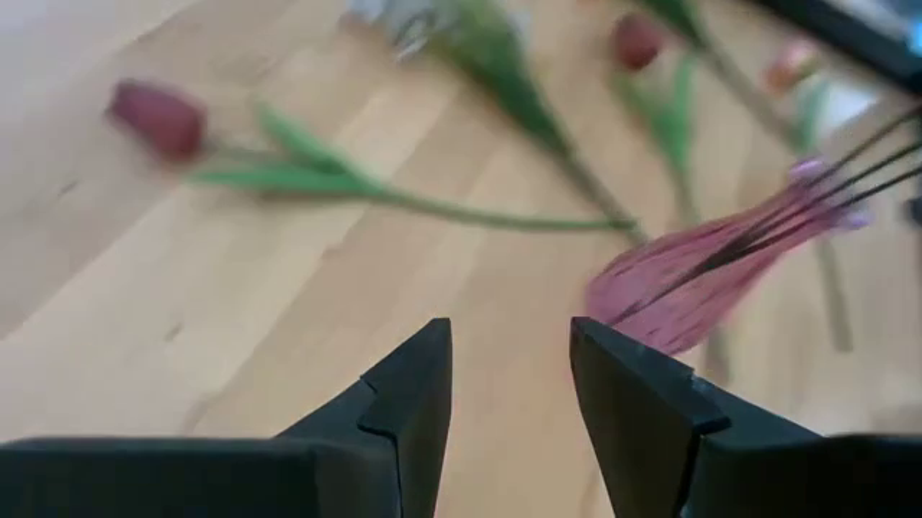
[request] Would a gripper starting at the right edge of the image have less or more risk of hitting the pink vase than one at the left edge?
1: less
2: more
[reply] 2
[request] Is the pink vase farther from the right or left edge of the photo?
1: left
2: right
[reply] 1
